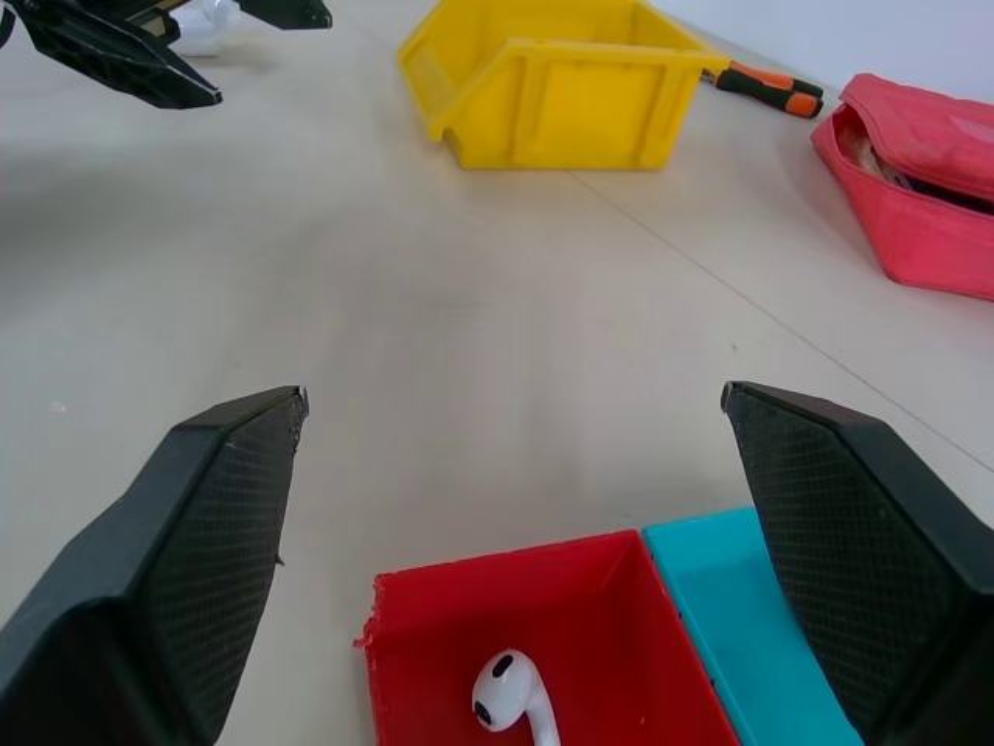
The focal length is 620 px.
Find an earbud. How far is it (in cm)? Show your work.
Pixel: (508, 690)
Endpoints: (474, 712), (548, 693)
Size in the image = sqrt((548 - 474)^2 + (712 - 693)^2) = 76 px
True size: about 2.1 cm
Depth = focal length * true size / size in the image = 620 * 2.1 / 76 = 17.1 cm
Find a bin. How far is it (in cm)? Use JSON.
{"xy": [530, 84], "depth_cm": 35.9}
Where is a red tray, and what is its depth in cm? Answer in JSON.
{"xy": [581, 605], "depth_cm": 19.1}
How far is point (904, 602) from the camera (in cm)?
6.1
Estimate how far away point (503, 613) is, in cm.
18.7
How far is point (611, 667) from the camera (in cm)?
17.8
